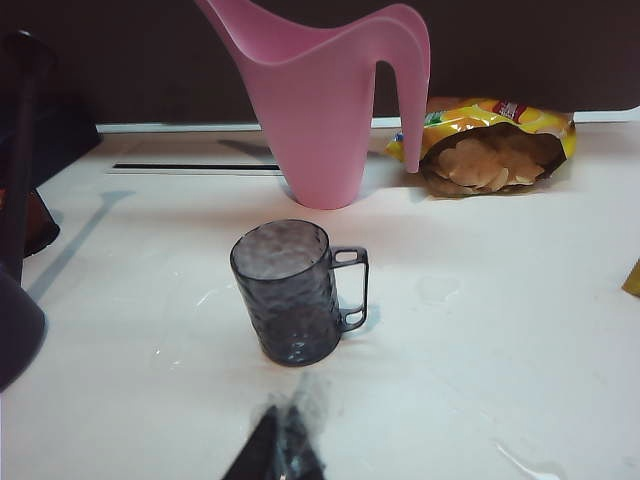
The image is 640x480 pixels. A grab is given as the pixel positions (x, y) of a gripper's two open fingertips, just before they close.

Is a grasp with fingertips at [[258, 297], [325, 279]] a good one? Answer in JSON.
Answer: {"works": false, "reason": "too_narrow"}

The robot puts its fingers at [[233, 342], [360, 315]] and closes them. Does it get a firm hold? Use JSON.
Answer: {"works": false, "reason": "misses"}

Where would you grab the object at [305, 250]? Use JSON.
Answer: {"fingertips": [[233, 281], [344, 267]]}

